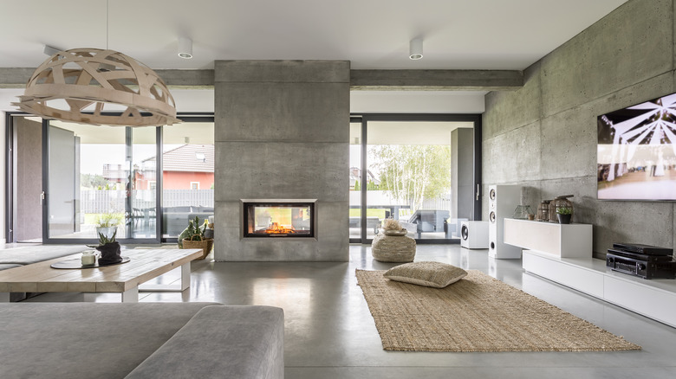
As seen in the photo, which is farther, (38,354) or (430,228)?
(430,228)

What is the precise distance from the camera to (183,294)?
3486mm

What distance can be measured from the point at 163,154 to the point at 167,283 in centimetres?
382

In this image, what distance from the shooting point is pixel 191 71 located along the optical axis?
19.0ft

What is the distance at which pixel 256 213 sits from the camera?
5430 mm

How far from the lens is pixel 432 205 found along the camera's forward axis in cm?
709

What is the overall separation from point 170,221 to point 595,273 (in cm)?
678

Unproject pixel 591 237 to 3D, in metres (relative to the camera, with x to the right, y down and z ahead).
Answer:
(2.89, 0.55, 4.08)

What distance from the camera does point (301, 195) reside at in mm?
5371

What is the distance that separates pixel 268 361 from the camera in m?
1.03

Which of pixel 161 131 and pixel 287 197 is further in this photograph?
pixel 161 131

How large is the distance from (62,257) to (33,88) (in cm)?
172

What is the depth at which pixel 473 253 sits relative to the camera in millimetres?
6043

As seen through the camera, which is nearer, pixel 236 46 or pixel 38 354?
pixel 38 354

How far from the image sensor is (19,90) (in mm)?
6699

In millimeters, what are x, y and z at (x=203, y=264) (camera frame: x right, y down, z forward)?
(-1913, 1064, 5070)

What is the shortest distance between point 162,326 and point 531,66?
599 centimetres

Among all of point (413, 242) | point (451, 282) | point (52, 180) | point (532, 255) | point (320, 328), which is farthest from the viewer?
point (52, 180)

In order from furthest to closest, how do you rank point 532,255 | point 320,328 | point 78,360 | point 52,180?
point 52,180 → point 532,255 → point 320,328 → point 78,360

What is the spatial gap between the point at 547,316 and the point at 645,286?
807 mm

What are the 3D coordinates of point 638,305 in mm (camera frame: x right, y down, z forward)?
(2469, 958, 2938)

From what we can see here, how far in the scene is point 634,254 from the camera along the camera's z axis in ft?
10.1

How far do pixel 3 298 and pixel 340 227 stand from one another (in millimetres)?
3734
